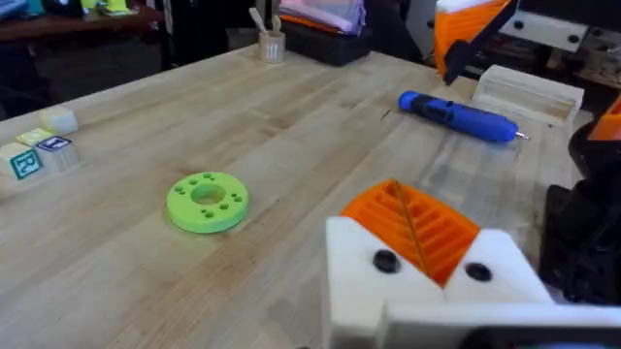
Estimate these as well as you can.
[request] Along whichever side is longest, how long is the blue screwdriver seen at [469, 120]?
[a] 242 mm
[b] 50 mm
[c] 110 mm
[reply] [a] 242 mm
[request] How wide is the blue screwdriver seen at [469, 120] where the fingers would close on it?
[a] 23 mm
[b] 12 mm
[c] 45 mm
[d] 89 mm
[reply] [c] 45 mm
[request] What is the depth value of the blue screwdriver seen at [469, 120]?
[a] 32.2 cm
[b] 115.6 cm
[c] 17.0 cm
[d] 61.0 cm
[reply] [d] 61.0 cm
